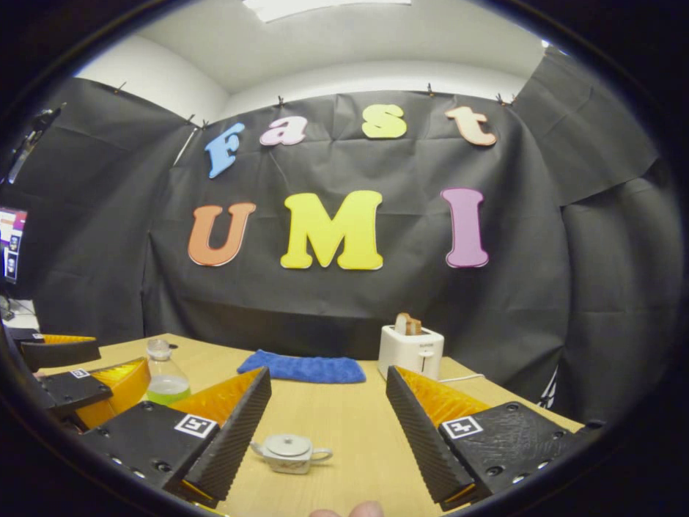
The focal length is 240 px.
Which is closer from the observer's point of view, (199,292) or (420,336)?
(420,336)

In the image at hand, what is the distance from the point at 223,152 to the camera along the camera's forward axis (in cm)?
101.1

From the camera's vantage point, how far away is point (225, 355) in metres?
0.667

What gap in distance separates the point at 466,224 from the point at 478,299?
0.940ft

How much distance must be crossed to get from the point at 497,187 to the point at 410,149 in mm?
394

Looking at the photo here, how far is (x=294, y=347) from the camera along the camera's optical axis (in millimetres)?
755

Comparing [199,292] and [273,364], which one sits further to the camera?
[199,292]

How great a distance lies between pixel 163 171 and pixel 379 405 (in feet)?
5.089

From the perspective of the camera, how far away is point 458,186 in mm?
757

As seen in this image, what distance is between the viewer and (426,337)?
1.686 feet

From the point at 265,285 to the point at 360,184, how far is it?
55.7 centimetres

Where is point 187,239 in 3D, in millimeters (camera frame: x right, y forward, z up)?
(-717, 893, 107)

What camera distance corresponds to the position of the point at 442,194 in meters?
0.742

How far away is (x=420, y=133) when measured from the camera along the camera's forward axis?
866 millimetres

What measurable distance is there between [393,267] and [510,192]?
583mm

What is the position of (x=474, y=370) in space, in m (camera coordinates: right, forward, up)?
(0.470, 0.646, -0.444)

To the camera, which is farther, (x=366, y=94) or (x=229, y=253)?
(x=366, y=94)

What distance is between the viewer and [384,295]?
747mm

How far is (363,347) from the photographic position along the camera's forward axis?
2.414 feet

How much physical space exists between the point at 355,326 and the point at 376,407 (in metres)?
0.350

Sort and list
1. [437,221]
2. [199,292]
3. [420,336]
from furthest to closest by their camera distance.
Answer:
1. [199,292]
2. [437,221]
3. [420,336]

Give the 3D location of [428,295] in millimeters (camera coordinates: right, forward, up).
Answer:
(277, 726, -137)

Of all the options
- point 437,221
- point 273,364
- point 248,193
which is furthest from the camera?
point 248,193
